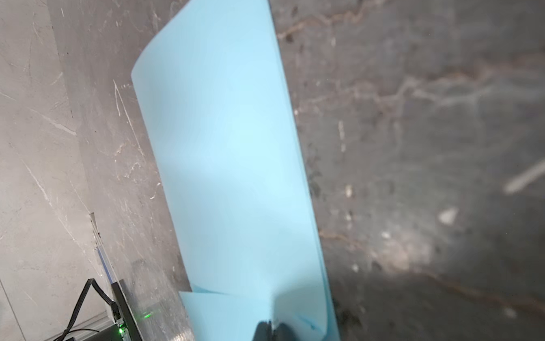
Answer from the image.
the spot at pixel (x=217, y=237) depth value (meters): 0.116
more remote of the spot at pixel (x=14, y=4) and the sheet at (x=227, y=137): spot at pixel (x=14, y=4)
greater camera distance (the spot at pixel (x=184, y=232), the spot at pixel (x=360, y=123)): spot at pixel (x=184, y=232)
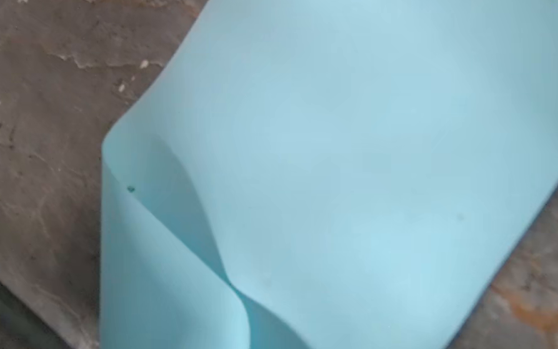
the spot at pixel (x=149, y=301) depth value (meters): 0.106
more remote of the spot at pixel (x=300, y=308) and the spot at pixel (x=128, y=30): spot at pixel (x=128, y=30)
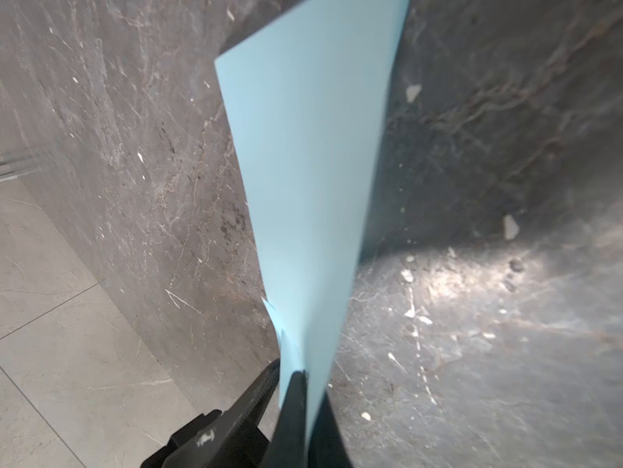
the floor at (x=518, y=324) depth value (meters): 0.086
more remote of the spot at pixel (x=76, y=184) and the spot at pixel (x=34, y=251): spot at pixel (x=34, y=251)
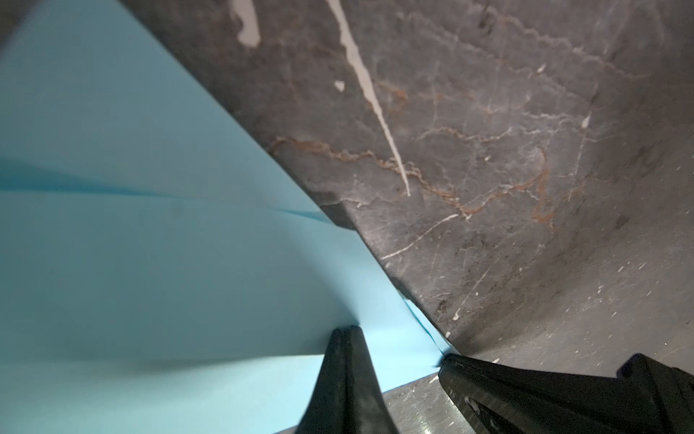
the paper at (x=150, y=245) depth value (meters): 0.055
more remote of the spot at pixel (x=358, y=135) and the spot at pixel (x=633, y=124): spot at pixel (x=633, y=124)
